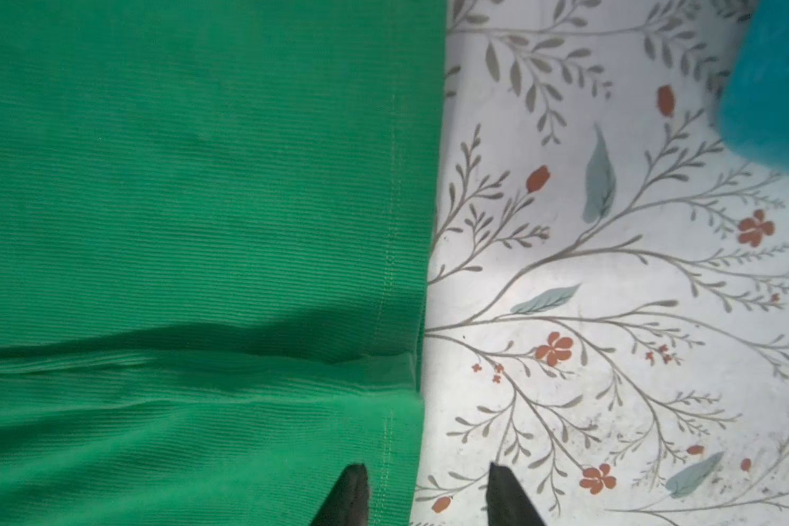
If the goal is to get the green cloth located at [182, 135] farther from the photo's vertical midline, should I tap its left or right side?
right
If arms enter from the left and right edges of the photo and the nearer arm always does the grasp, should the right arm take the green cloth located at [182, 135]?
no
